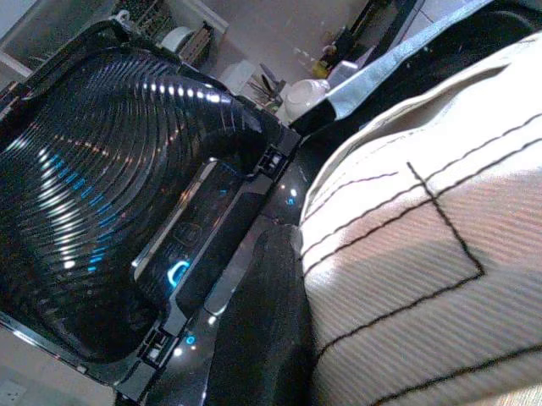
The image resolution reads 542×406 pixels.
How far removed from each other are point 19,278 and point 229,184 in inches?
11.09

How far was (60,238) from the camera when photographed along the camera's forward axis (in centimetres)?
43.0

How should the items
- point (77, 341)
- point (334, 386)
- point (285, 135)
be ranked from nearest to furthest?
point (334, 386)
point (77, 341)
point (285, 135)

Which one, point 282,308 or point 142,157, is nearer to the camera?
point 282,308

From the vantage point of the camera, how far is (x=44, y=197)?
1.481ft

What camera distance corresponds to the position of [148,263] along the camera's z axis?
43.4 cm

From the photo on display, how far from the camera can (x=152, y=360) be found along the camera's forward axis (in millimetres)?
404

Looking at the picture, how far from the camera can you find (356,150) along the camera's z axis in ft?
0.316

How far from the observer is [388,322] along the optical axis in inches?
2.24

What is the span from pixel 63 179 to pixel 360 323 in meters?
0.505

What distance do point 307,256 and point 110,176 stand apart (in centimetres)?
45.5

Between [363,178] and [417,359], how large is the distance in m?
0.036

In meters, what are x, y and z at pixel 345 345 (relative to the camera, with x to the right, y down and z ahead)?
(0.012, 0.024, 0.059)

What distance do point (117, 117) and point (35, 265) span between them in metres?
0.223

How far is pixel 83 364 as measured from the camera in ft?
1.301

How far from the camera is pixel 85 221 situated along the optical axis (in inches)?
17.31

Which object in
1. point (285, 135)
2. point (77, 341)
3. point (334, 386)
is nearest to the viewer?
point (334, 386)

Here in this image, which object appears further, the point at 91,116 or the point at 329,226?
the point at 91,116

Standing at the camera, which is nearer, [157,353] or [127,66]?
[157,353]

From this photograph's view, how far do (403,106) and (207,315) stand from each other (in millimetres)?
375

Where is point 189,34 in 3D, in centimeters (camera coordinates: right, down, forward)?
(-30.4, -60.4, 121.1)

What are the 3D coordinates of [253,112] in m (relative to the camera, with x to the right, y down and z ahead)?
(-0.033, -0.141, 0.531)

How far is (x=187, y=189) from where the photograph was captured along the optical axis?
47.0cm
